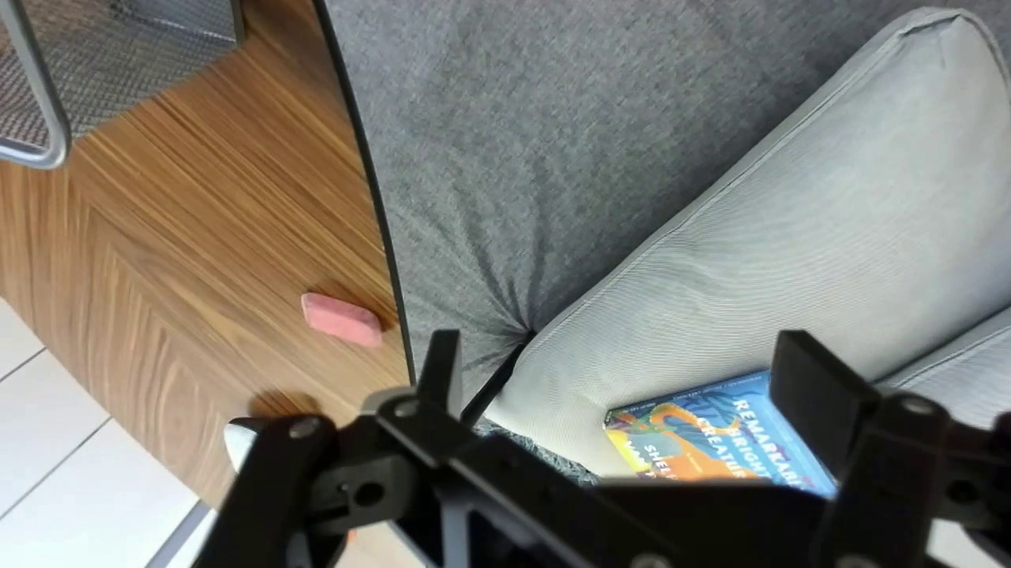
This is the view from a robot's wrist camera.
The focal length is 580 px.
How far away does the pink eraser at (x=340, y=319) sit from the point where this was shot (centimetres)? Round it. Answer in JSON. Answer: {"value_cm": 34}
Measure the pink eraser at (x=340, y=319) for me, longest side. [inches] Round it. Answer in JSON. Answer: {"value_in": 2}
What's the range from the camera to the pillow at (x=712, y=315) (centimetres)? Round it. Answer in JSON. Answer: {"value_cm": 63}
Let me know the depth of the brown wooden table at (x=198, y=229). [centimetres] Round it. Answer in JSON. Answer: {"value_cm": 35}
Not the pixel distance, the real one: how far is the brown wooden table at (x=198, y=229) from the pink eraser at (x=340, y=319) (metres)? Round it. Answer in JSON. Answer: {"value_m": 0.10}
